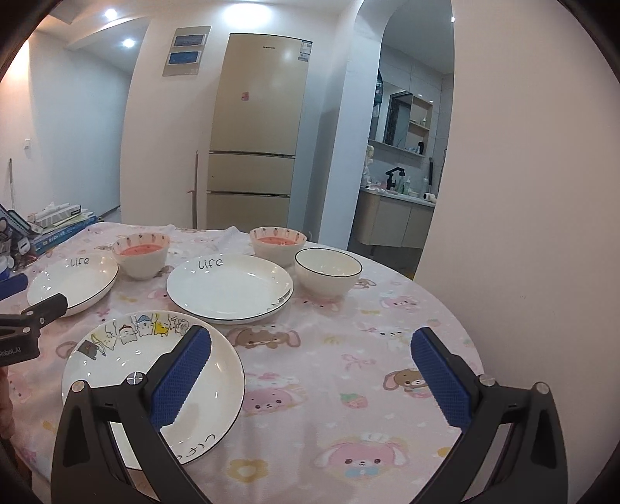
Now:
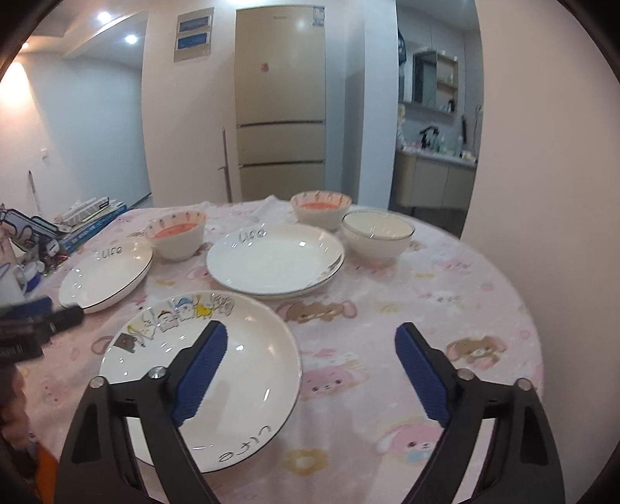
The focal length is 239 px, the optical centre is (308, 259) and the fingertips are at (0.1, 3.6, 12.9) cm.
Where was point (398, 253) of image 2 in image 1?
[346, 290]
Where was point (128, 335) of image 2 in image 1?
[92, 343]
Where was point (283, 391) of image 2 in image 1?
[227, 407]
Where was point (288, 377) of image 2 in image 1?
[232, 394]
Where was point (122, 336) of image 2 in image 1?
[86, 343]
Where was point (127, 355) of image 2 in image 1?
[89, 362]
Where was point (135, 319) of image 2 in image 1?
[98, 329]
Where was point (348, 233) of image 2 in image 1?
[299, 268]
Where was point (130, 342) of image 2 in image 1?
[93, 350]
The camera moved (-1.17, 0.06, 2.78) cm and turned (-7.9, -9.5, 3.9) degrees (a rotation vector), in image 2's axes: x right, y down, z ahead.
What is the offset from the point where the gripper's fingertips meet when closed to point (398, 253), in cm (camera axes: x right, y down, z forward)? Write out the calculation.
In image 1: (346, 290)
Lens distortion: too large to triangulate
Depth by eye ~ 34.4 cm
Right of the camera ~ 13.6 cm
Down from the camera ~ -0.9 cm
From the fingertips = (right, down, depth) - fingertips = (13.6, -0.9, 34.4) - (0.1, 3.6, 12.9) = (13.5, -4.5, 21.5) cm
Would closing now pinch that exact spot? no
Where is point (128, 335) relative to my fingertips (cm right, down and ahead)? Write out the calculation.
In image 1: (92, 343)
Lens distortion: too large to triangulate
Depth by eye ~ 19.6 cm
Right of the camera ~ -19.7 cm
Down from the camera ~ 8.3 cm
From the fingertips = (right, down, depth) - fingertips = (-19.7, 8.3, 19.6) - (0.1, 3.6, 12.9) = (-19.8, 4.7, 6.7) cm
Would closing now pinch that exact spot? no
